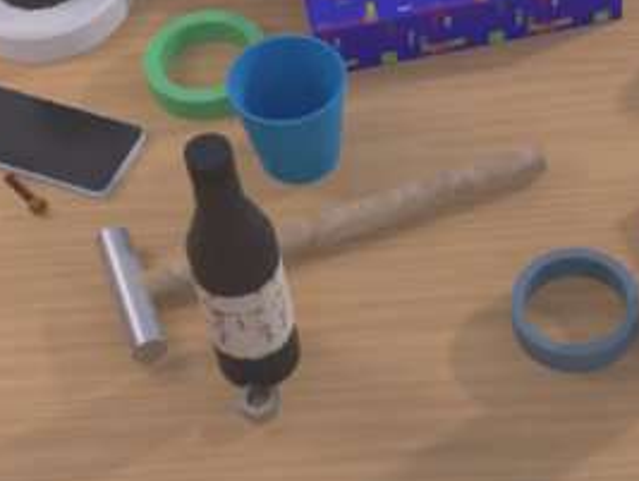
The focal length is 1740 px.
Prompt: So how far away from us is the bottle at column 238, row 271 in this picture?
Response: ~114 centimeters

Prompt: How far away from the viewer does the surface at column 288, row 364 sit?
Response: ~124 centimeters

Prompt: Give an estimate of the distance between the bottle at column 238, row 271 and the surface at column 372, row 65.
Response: ~34 centimeters

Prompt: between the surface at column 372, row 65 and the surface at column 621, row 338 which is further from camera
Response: The surface at column 372, row 65

